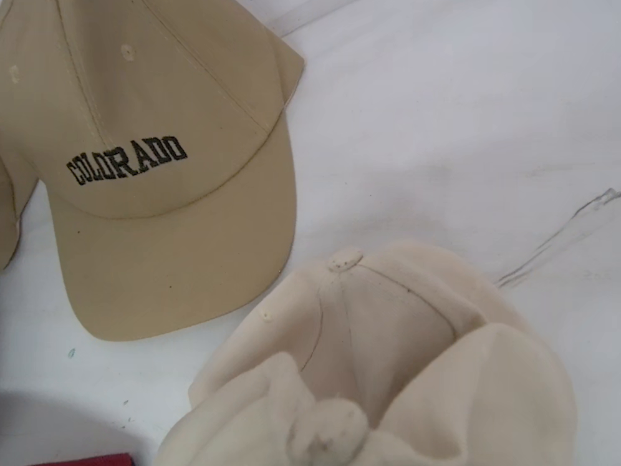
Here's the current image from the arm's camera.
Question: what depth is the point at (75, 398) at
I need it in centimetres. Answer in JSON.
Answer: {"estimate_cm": 27.7}

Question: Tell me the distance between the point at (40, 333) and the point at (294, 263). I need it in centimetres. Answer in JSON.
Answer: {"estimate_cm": 17.6}

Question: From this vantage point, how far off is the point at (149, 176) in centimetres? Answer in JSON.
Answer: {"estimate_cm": 27.0}

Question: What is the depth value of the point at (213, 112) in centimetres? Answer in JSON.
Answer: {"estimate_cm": 27.9}

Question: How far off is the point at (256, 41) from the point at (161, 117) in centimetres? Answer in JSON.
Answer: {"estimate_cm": 8.0}

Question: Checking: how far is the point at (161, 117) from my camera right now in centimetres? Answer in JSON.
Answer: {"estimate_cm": 26.4}

